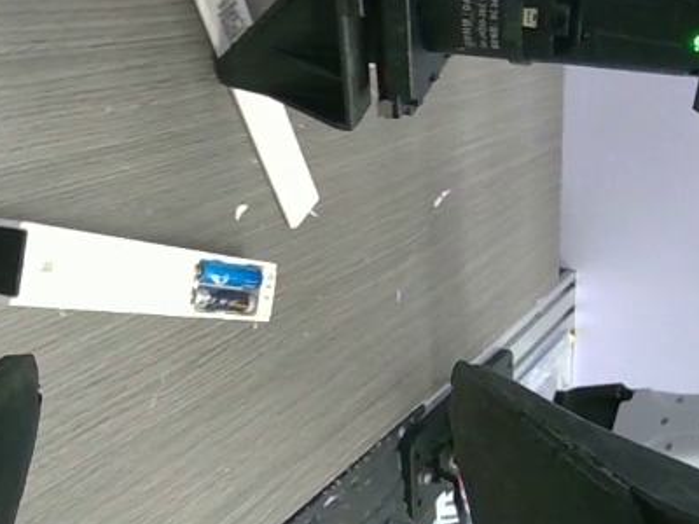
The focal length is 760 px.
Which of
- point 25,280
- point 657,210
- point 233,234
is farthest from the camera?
point 657,210

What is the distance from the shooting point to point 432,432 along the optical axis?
587 mm

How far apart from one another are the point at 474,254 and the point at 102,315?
39.6cm

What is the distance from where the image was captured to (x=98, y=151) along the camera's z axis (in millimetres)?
301

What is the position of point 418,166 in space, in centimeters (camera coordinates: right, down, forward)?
(4.7, -6.7, 54.4)

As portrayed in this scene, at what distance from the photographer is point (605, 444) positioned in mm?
100

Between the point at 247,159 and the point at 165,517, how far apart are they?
18.2 centimetres

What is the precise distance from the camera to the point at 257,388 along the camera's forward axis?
410 mm

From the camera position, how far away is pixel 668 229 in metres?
0.807

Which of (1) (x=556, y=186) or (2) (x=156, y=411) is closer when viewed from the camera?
(2) (x=156, y=411)

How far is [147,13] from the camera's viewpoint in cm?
31.6

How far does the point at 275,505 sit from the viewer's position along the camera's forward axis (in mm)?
434

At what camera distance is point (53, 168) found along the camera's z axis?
283 mm

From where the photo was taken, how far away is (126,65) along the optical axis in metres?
0.309

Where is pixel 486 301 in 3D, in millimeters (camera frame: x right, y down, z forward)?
(117, 35, 678)

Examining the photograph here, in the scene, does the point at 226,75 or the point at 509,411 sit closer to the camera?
the point at 509,411

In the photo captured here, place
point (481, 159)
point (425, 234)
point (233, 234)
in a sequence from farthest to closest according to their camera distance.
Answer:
point (481, 159)
point (425, 234)
point (233, 234)

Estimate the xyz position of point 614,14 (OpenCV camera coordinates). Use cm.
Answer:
(8.7, -8.2, 26.4)

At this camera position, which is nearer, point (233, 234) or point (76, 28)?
point (76, 28)

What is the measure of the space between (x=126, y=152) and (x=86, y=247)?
0.058 metres

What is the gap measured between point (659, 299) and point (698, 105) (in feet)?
1.933

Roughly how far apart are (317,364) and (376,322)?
0.235 feet

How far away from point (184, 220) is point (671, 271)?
0.621m
